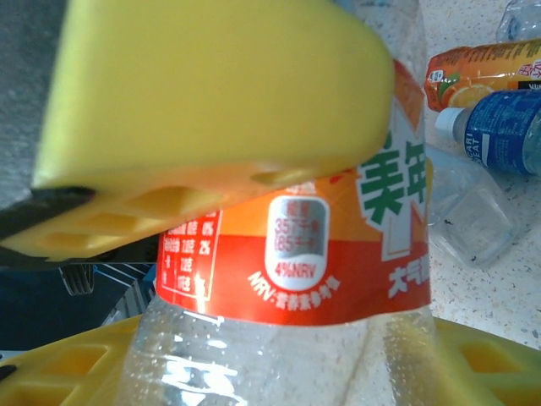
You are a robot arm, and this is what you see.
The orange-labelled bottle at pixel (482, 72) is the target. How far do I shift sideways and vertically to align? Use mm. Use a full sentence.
To face the orange-labelled bottle at pixel (482, 72) head-on, the hand should translate 182 mm right and 51 mm up.
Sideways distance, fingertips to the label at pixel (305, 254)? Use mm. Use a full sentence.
The lateral move that lines the hand up with the label at pixel (305, 254) is 4 mm right.
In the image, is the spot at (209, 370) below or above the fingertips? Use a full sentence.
In the image, the spot at (209, 370) is below the fingertips.
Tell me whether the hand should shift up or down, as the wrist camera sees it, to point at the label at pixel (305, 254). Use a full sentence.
In the camera picture, the vertical way to aim at the label at pixel (305, 254) is up.
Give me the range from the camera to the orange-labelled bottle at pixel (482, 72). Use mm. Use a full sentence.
The orange-labelled bottle at pixel (482, 72) has a depth from the camera of 287 mm.
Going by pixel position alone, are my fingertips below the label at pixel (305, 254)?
Yes.
